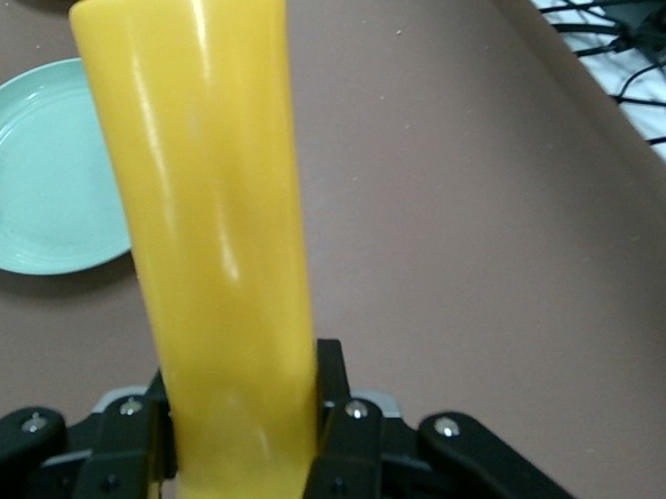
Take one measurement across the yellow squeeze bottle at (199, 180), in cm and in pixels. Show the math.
Actual size ~ 3.3 cm
Edge pixels: (119, 187), (295, 172)
Apparent size = sqrt((295 - 119)**2 + (187 - 172)**2) = 177 px
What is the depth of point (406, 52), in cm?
49.4
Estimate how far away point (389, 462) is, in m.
0.10
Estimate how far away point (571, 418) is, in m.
0.33
